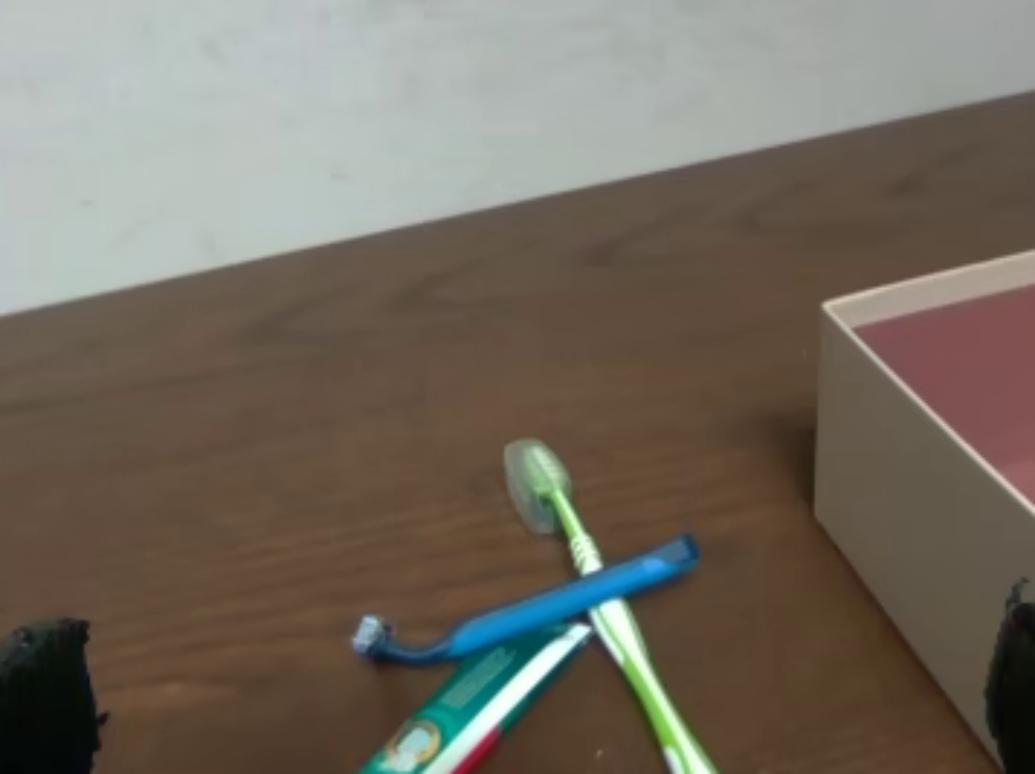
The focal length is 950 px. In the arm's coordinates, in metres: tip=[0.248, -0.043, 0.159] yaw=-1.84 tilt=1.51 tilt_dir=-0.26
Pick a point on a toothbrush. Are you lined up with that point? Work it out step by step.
Toothbrush: at (531, 468)
Going straight down, the gripper lands: below the image
Offset right in the image ~ -0.014 m
Offset up in the image ~ 0.227 m
Image right, in the arm's axes = (cos(yaw), sin(yaw)) = (cos(-1.84), sin(-1.84)) = (-0.266, -0.964)
Image up, in the arm's axes = (-sin(yaw), cos(yaw)) = (0.964, -0.266)
Move = offset right * image right + offset up * image up = -0.014 * (-0.266, -0.964) + 0.227 * (0.964, -0.266) = (0.223, -0.047) m
Target = tip + move = (0.248, -0.043) + (0.223, -0.047) = (0.471, -0.090) m
Distance to move = sqrt(0.223**2 + (-0.047)**2) = 0.228 m
Lined up (within 0.02 m)? 0.228 >= 0.02, so no
